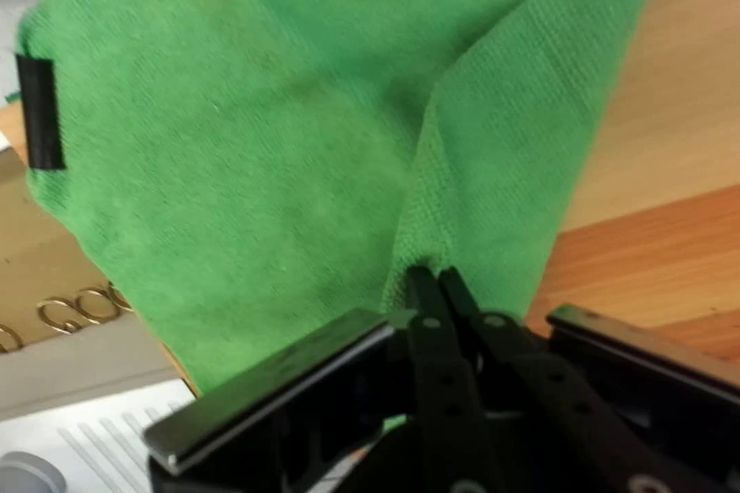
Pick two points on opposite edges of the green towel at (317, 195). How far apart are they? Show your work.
Real size ≈ 24.1 cm
Edges: (34, 195), (568, 195)
Size in the image = 568 - 34 = 534 px
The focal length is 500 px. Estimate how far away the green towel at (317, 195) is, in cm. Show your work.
Depth = focal length × real size / size in the image = 500 × 24.1 / 534 = 22.6 cm
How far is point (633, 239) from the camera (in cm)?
21.5
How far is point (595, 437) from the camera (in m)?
0.08
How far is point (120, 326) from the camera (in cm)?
40.5
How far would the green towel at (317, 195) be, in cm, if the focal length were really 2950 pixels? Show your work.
Depth = focal length × real size / size in the image = 2950 × 24.1 / 534 = 133.1 cm
